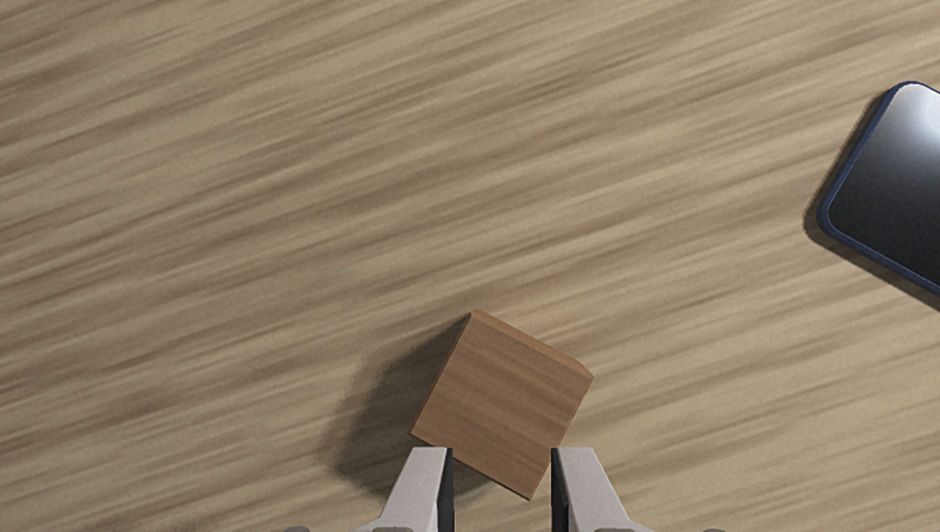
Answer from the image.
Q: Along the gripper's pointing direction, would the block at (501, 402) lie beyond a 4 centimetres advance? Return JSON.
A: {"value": true}
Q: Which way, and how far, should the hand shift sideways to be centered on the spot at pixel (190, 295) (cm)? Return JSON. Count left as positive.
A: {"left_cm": 14.4}
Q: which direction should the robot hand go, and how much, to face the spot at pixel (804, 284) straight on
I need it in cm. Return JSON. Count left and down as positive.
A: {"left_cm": -13.2, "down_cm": -2.4}
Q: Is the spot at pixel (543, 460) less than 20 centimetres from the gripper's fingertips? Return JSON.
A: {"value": true}
